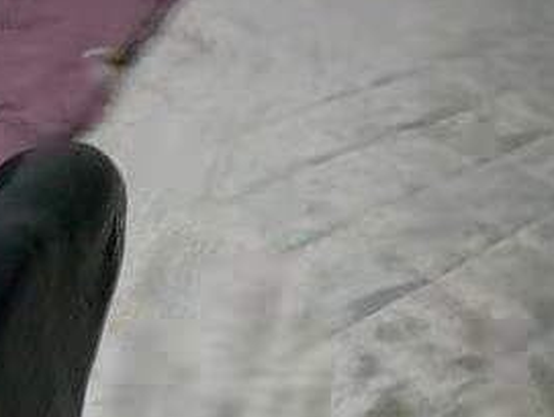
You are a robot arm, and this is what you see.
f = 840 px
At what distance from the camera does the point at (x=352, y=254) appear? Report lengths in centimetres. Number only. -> 68.2
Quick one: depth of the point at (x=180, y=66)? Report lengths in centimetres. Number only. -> 95.5
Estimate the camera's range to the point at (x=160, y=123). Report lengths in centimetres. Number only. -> 85.5
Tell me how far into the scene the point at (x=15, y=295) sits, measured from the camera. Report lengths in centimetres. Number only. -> 7.0
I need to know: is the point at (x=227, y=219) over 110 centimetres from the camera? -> No
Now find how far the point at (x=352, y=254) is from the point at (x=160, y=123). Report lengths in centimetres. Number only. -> 27.8
